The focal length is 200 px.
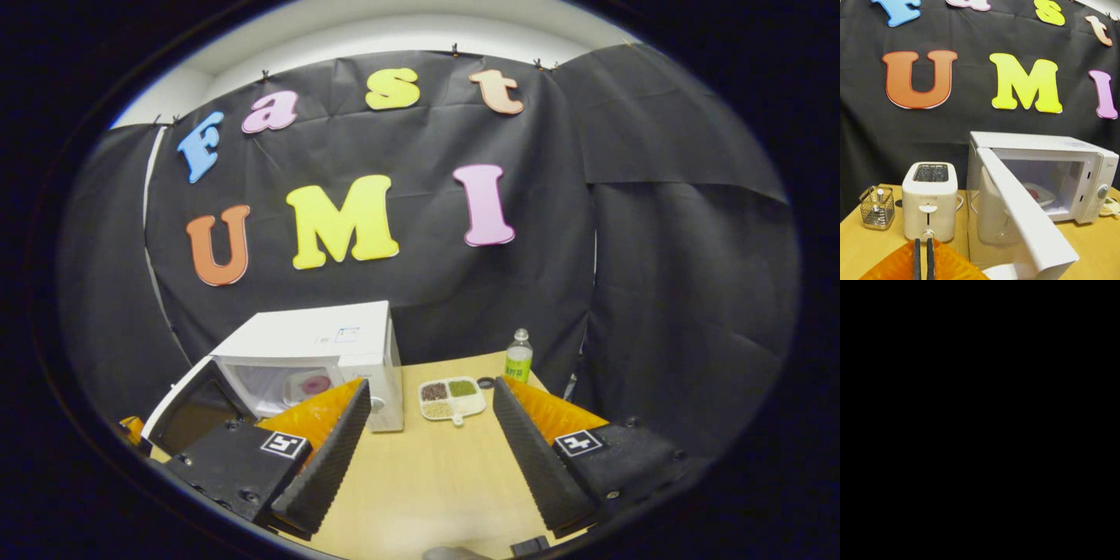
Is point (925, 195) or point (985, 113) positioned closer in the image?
point (925, 195)

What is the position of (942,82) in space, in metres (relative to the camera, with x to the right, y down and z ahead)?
(-0.138, -0.258, 0.715)

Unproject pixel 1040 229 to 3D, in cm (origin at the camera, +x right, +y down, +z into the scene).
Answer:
(4.9, 7.2, 12.4)

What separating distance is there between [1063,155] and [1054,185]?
0.195 m

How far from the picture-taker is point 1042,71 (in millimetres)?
803

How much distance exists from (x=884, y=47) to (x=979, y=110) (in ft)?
1.637

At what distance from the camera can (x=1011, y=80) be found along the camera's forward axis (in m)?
0.778

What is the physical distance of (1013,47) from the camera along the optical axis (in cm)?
77.1

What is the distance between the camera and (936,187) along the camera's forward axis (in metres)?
0.353

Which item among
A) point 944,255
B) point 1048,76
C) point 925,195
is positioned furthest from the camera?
point 1048,76

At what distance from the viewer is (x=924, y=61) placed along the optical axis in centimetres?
69.4

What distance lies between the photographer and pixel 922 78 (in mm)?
697

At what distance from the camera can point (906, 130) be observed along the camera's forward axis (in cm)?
69.0

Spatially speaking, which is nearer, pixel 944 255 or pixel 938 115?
pixel 944 255

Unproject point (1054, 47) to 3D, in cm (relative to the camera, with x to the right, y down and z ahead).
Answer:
(40.6, -52.2, 80.9)

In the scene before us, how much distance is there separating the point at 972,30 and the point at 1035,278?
90.8cm

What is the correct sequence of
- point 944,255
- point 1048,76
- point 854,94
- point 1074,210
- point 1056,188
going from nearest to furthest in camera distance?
point 944,255 → point 1074,210 → point 1056,188 → point 854,94 → point 1048,76

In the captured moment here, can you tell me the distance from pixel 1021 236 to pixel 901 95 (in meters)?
0.705

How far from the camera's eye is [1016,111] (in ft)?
2.597

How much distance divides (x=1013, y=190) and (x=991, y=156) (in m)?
0.138

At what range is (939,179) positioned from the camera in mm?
395

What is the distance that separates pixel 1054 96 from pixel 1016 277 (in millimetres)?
851

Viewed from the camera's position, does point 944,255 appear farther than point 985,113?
No
